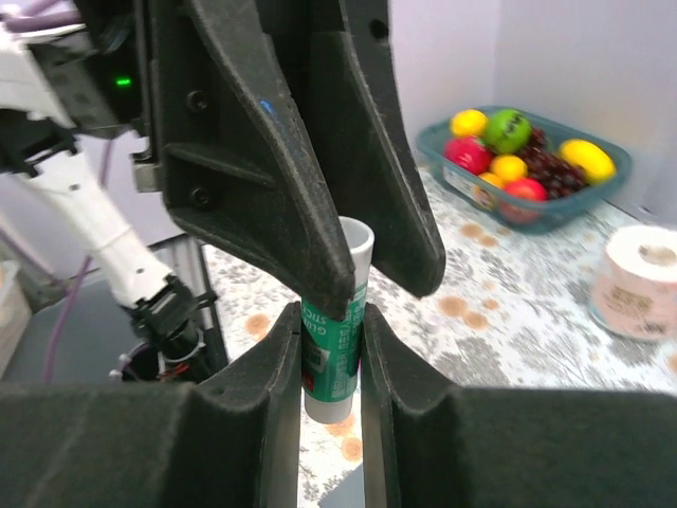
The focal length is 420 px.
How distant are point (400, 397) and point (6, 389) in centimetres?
5.5

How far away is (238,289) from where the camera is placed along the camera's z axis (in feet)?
2.37

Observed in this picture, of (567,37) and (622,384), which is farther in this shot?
(567,37)

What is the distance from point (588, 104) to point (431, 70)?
12.00 inches

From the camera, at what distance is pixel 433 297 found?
0.64 m

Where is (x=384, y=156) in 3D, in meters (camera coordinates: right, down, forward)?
(0.012, -0.027, 0.109)

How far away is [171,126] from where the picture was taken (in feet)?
0.41

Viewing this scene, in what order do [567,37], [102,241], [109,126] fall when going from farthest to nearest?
[567,37]
[102,241]
[109,126]

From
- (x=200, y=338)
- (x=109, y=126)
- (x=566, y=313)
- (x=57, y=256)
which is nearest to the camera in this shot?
(x=109, y=126)

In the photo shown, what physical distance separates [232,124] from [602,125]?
0.81 meters

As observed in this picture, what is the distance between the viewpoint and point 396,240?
4.32 inches

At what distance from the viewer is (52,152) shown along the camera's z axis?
424 mm

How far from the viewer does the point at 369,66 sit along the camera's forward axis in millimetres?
118

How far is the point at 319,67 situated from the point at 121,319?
2.361 feet

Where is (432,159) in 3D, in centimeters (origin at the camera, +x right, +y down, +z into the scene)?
(18.3, -19.5, 81.5)

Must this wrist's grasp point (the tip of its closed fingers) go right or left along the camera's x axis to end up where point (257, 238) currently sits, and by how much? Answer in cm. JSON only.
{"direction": "left", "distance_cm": 2.2}

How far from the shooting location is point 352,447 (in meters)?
0.49

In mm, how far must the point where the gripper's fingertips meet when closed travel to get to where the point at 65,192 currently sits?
418

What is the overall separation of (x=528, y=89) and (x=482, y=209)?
294 mm

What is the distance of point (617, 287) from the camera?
50.3 centimetres

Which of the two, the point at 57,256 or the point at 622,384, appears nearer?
the point at 622,384

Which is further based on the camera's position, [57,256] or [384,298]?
[57,256]

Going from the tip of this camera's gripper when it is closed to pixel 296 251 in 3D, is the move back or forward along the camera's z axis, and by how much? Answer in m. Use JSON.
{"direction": "back", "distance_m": 0.050}

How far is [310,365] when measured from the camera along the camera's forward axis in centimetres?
13.2

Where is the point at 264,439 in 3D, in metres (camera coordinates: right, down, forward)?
(-0.011, 0.027, 0.062)

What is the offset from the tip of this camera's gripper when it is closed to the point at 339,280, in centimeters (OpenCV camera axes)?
(0.1, -1.4, -6.0)

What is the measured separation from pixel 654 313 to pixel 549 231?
24.0 centimetres
